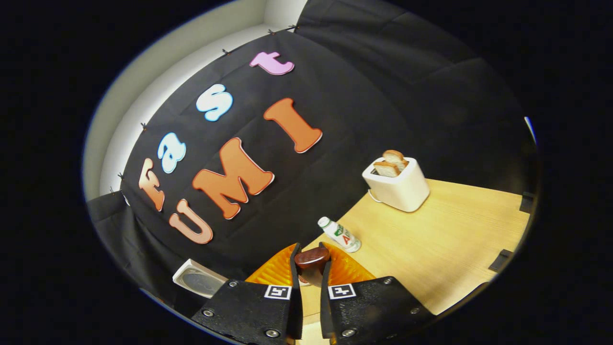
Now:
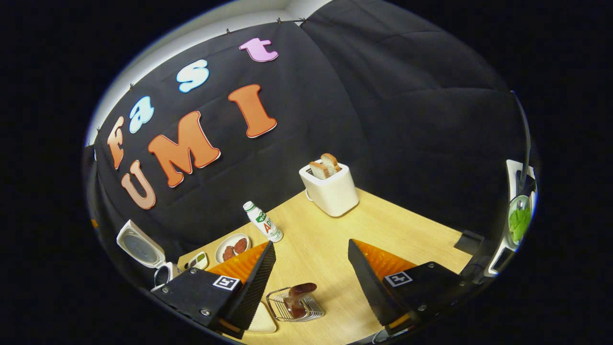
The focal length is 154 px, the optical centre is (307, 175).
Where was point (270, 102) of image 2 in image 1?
[308, 113]
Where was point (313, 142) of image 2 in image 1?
[362, 143]
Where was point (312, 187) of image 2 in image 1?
[385, 187]
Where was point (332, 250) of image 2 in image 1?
[419, 245]
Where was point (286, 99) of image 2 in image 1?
[322, 107]
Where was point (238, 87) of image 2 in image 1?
[270, 105]
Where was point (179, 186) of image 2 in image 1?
[237, 217]
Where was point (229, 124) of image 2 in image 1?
[273, 144]
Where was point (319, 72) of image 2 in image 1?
[340, 73]
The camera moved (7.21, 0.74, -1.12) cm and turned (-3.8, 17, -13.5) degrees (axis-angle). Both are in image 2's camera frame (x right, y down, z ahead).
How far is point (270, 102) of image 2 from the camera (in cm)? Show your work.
In image 1: (308, 113)
Lens distortion: too large to triangulate
Depth ≈ 66.6 cm
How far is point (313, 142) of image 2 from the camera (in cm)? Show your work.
In image 1: (362, 143)
Lens distortion: too large to triangulate
Depth ≈ 80.9 cm
